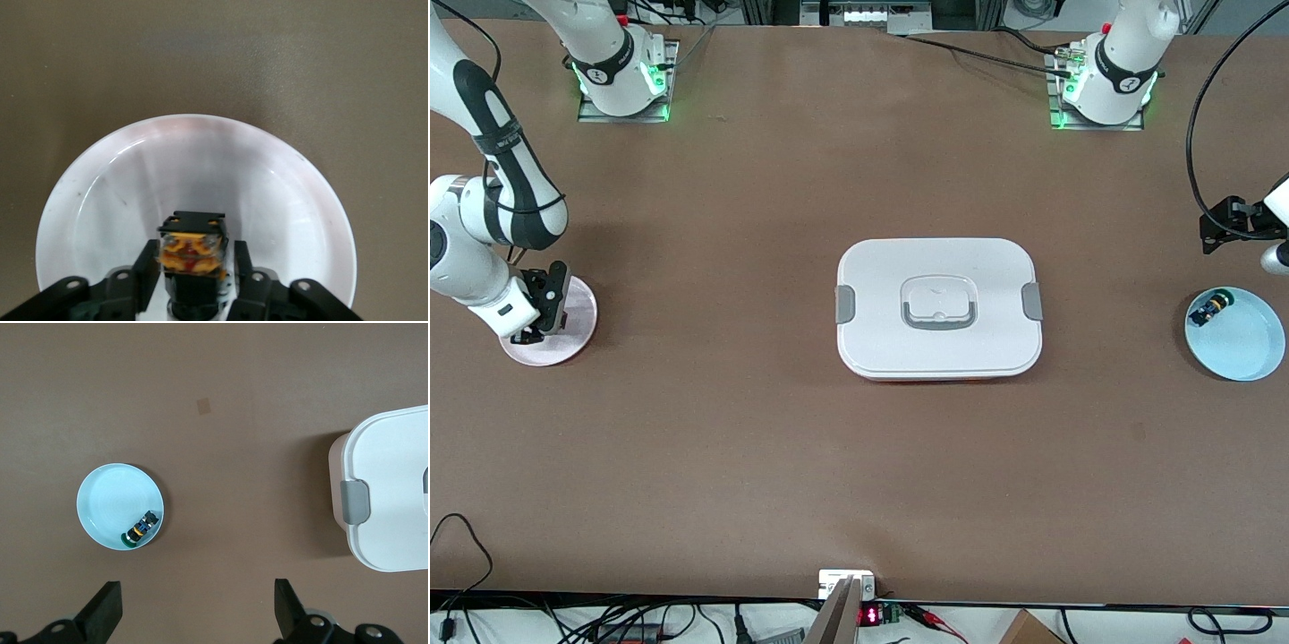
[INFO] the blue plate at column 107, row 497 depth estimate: 547 millimetres
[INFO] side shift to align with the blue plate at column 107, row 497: Left by 221 millimetres
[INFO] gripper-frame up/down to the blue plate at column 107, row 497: Up by 6 millimetres
